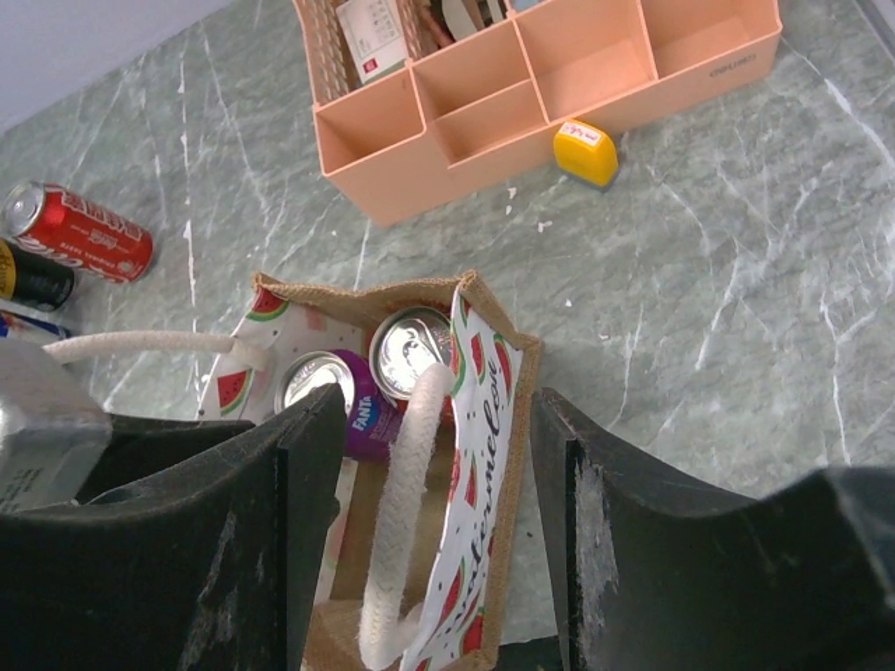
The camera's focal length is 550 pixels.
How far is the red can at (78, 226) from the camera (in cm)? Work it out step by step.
Actual size ~ 6.3 cm
Edge pixels: (64, 265), (89, 201)
Size in the image = sqrt((89 - 64)**2 + (265 - 201)**2) = 69 px
Depth = focal length * actual size / size in the image = 550 * 6.3 / 69 = 50.2 cm
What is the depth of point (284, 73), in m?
0.573
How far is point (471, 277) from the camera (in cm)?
26.3
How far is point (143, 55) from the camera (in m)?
0.669
